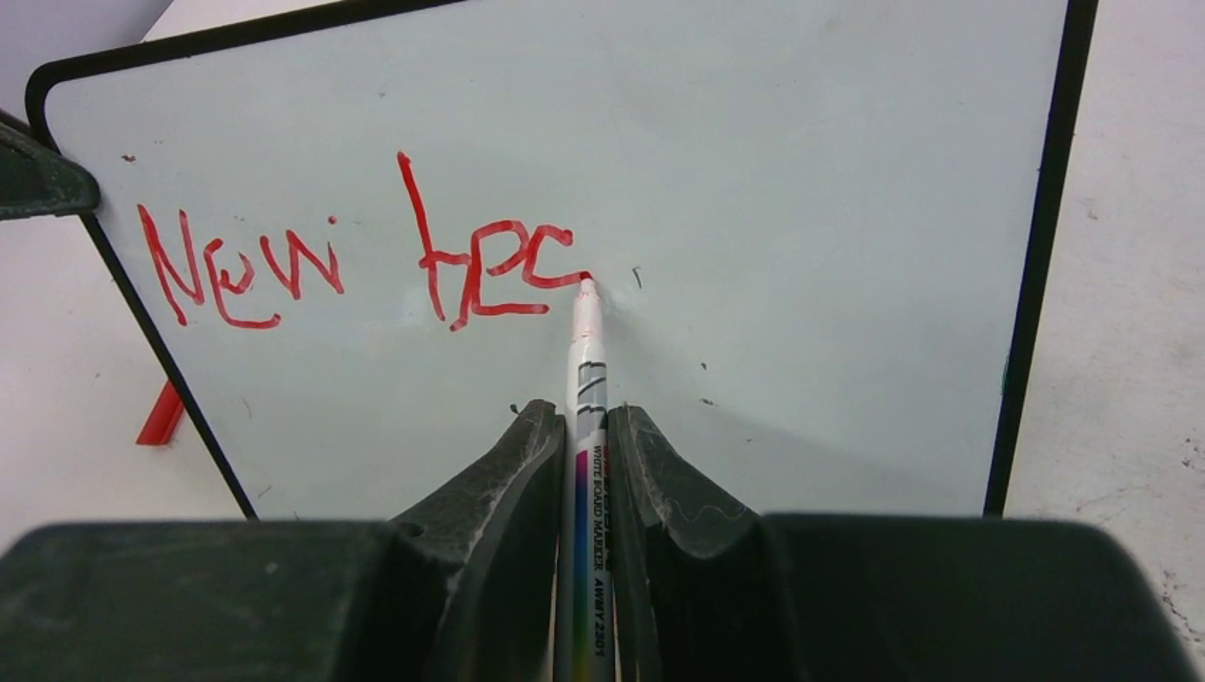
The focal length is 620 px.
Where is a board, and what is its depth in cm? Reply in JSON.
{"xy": [374, 164], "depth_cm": 18.5}
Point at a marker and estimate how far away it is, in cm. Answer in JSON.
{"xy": [583, 650], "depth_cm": 9.9}
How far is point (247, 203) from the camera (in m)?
0.20
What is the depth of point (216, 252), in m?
0.21
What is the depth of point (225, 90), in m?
0.18
